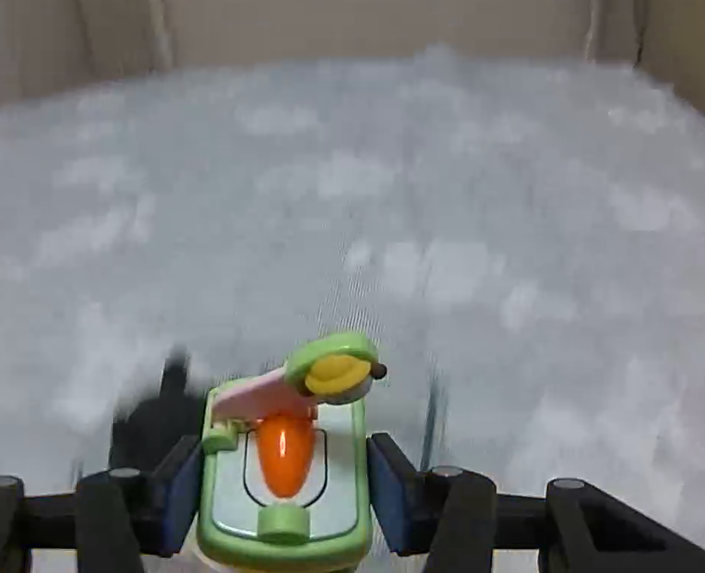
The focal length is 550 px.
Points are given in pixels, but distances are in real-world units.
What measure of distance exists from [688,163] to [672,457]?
549 millimetres

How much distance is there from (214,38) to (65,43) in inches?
23.45

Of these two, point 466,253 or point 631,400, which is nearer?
point 631,400

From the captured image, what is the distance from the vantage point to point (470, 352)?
1.332ft

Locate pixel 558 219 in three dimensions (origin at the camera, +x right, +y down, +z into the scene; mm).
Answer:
(218, -71, 562)

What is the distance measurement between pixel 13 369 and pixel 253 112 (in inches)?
26.11

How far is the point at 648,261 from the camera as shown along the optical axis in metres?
0.491

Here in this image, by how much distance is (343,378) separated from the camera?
111 mm

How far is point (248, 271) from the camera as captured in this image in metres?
0.515

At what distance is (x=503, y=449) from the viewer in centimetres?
33.1

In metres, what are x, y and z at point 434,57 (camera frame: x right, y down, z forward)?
(0.193, -0.513, 1.185)

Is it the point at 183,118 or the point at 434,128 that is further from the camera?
the point at 183,118

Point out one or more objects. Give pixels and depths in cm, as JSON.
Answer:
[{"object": "green toy", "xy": [286, 486], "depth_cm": 12.1}]

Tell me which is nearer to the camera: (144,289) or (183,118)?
(144,289)

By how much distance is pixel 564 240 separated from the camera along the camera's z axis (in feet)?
1.739

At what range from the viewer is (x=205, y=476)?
0.126 meters

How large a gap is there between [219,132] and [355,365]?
821 millimetres

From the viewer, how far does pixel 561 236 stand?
0.537 metres
